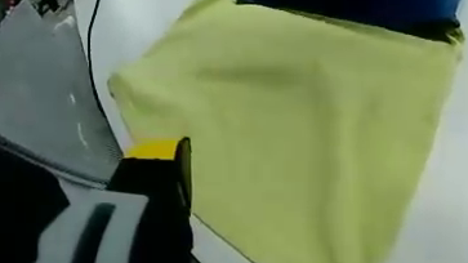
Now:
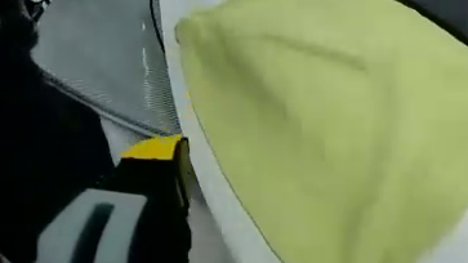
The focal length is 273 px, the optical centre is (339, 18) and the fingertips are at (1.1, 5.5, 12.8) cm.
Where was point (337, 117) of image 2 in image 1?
[280, 130]
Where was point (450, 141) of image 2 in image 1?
[387, 124]
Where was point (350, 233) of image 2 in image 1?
[323, 230]
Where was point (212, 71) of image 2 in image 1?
[151, 118]
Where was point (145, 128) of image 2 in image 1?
[99, 182]
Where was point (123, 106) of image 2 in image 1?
[76, 166]
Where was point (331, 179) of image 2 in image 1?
[289, 185]
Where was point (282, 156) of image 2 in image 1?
[239, 178]
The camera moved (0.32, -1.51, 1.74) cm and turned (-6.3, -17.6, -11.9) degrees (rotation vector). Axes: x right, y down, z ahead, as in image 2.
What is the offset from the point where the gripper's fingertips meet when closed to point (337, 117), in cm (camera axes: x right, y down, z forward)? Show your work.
Same point in image 1: (280, 130)
Lens distortion: too large to triangulate
Depth ≈ 19.5 cm
Right of the camera ≈ -0.2 cm
Down from the camera ≈ 7.4 cm
Offset = (right, down, depth) − fingertips = (-0.2, 7.4, 19.5) − (1.1, 5.5, 12.8) = (-1.3, 1.9, 6.7) cm
If I closed now, would that point be between the fingertips? no
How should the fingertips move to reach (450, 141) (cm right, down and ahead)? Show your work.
Same point in image 1: (387, 124)
Lens distortion: too large to triangulate
Depth ≈ 16.1 cm
Right of the camera ≈ 7.5 cm
Down from the camera ≈ 8.3 cm
Offset = (right, down, depth) − fingertips = (7.5, 8.3, 16.1) − (1.1, 5.5, 12.8) = (6.4, 2.8, 3.3) cm
If I closed now, would that point be between the fingertips? no
